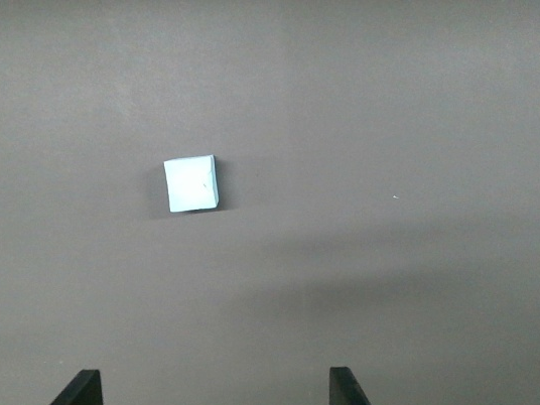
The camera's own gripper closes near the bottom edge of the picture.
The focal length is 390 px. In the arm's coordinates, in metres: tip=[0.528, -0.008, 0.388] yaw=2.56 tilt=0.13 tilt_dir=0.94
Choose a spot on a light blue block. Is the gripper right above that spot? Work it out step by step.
Light blue block: pixel (192, 190)
Where the gripper would land: (236, 229)
Error right in the image ≈ -0.051 m
Error up in the image ≈ 0.060 m
Image right, in the arm's axes = (cos(yaw), sin(yaw)) = (cos(2.56), sin(2.56)) = (-0.836, 0.549)
Image up, in the arm's axes = (-sin(yaw), cos(yaw)) = (-0.549, -0.836)
Move = error right · image right + error up · image up = -0.051 · (-0.836, 0.549) + 0.060 · (-0.549, -0.836) = (0.010, -0.078) m
New position = tip + move = (0.528, -0.008) + (0.010, -0.078) = (0.538, -0.086) m
Distance to move = √(0.010² + (-0.078)²) = 0.079 m
Lined up (within 0.02 m)? 0.079 ≥ 0.02, so no
